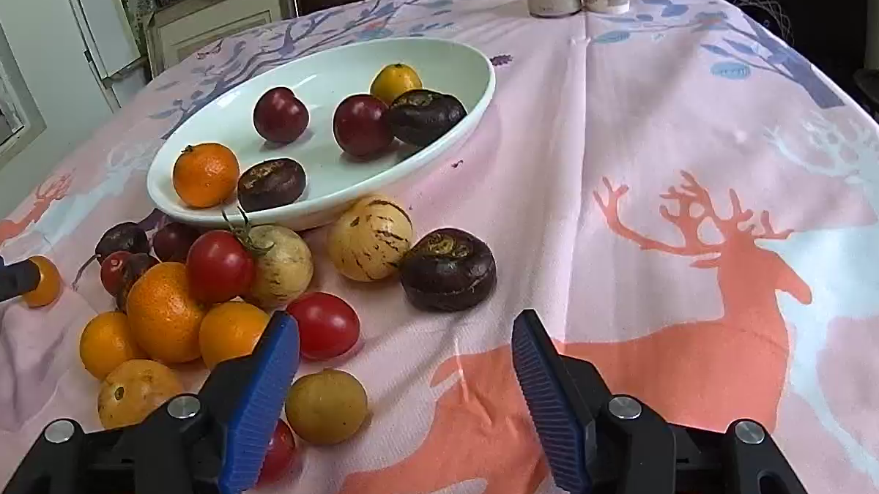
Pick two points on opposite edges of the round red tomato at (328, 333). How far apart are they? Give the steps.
True span ~ 2.7 cm
Opposite edges: (314, 292), (336, 356)
Span in the image = sqrt((336 - 314)**2 + (356 - 292)**2) = 68 px
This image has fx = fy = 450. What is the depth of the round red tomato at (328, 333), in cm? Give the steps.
Distance = focal length * true span / span in the image = 450 * 2.7 / 68 = 17.9 cm
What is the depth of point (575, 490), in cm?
6.4
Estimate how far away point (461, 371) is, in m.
0.159
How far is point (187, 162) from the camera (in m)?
0.261
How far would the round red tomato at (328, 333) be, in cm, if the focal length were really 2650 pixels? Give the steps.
Distance = focal length * true span / span in the image = 2650 * 2.7 / 68 = 105.2 cm
